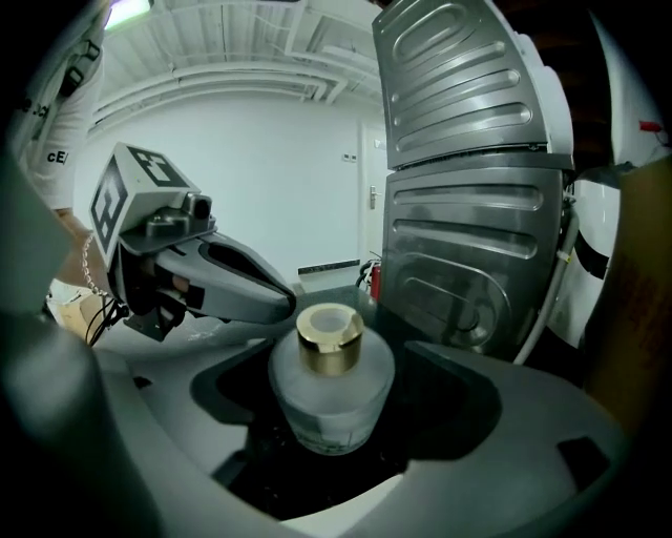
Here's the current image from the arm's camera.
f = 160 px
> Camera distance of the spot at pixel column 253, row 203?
154.5 cm
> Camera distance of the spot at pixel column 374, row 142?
189.2 cm
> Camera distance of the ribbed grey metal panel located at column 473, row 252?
30.7 cm
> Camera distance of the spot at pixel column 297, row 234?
184.5 cm
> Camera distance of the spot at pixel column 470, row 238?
30.7 cm
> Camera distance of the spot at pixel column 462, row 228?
32.2 cm
